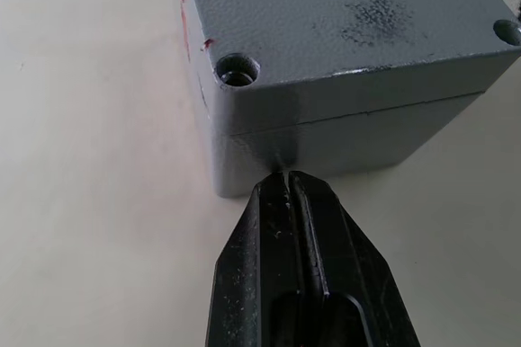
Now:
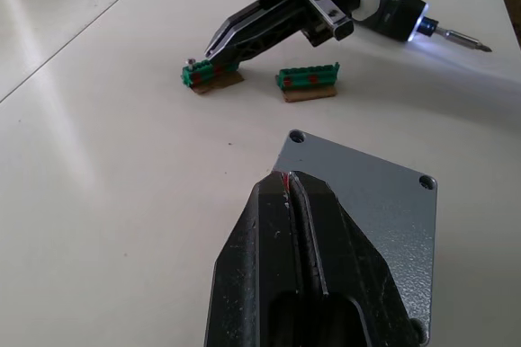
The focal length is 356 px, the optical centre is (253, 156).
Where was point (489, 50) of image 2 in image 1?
out of view
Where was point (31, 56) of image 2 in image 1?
out of view
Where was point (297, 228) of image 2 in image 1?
on the gripper
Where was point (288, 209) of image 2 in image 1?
on the gripper
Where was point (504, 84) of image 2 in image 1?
out of view
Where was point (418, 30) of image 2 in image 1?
out of view
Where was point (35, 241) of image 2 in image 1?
out of view
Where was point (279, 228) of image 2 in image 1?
on the gripper
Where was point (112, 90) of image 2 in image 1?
out of view
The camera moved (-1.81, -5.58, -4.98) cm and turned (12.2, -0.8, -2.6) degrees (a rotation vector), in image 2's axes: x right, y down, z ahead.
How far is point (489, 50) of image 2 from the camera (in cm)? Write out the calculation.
Match in image 1: out of view, so can't triangulate
Depth by eye ≈ 34.8 cm
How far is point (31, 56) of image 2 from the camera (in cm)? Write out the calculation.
Match in image 1: out of view, so can't triangulate
Depth by eye ≈ 27.5 cm
